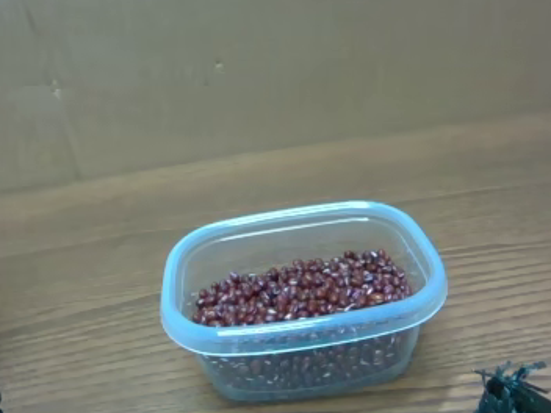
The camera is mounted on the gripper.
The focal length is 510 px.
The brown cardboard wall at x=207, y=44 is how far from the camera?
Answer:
22.5 in.
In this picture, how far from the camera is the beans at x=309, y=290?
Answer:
12.7 in.
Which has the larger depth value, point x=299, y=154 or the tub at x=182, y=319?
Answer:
Point x=299, y=154.
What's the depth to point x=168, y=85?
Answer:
23.2 in.
